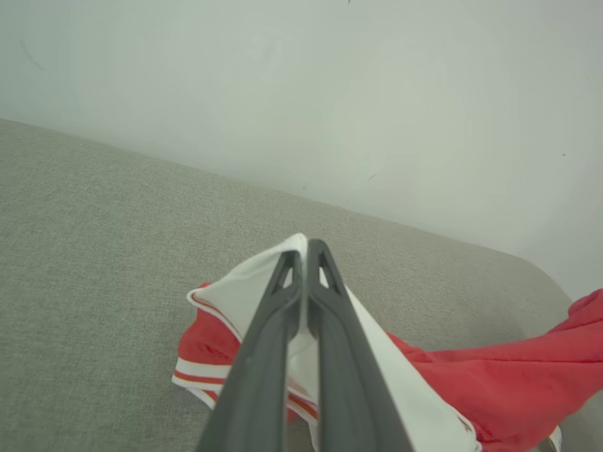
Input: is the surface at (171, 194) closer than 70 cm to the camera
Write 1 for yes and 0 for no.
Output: 1
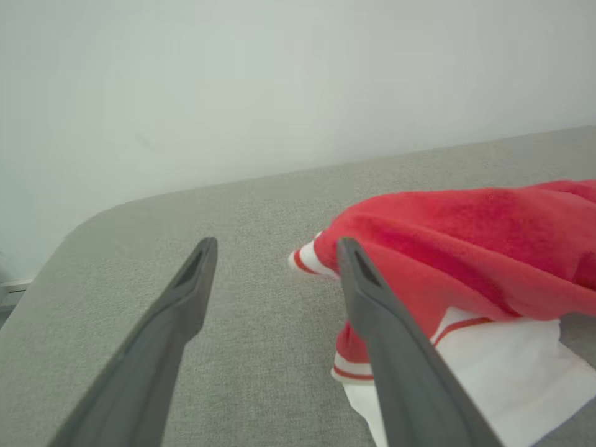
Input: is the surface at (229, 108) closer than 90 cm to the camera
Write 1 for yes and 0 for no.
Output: 1
